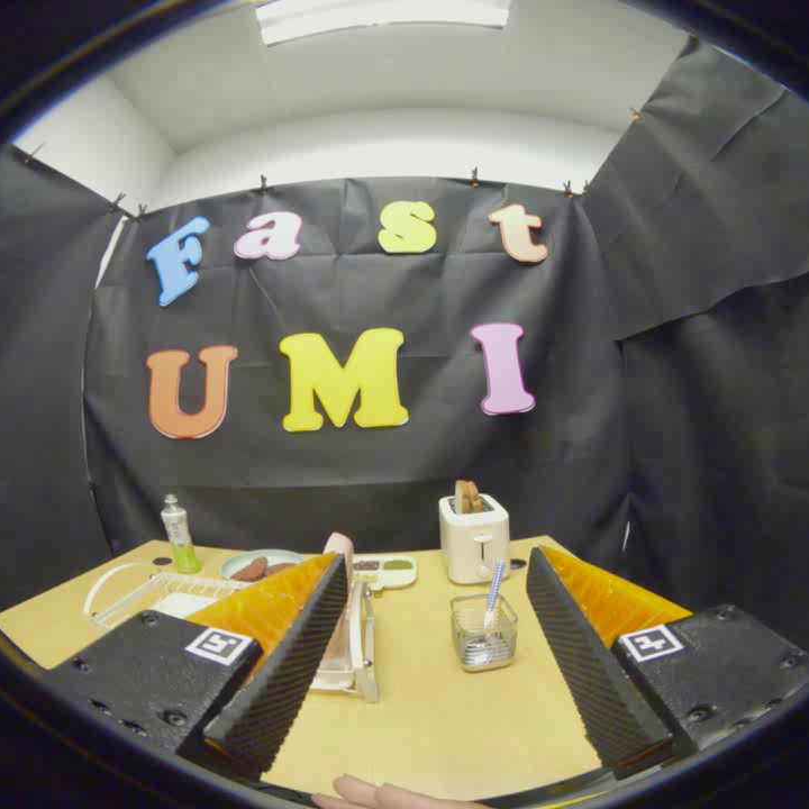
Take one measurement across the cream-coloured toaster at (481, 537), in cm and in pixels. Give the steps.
Real span ≈ 13.2 cm
Opposite edges: (441, 542), (510, 535)
Apparent span = √((510 − 441)² + (542 − 535)²) = 69 px
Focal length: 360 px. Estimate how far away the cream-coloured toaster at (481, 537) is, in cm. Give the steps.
Distance from the camera = focal length × real span ÷ apparent span = 360 × 13.2 ÷ 69 = 68.9 cm
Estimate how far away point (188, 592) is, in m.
0.482
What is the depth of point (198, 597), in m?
0.481
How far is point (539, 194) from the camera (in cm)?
113.8
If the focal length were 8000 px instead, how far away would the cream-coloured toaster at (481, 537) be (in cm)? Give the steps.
Distance from the camera = focal length × real span ÷ apparent span = 8000 × 13.2 ÷ 69 = 1530.4 cm
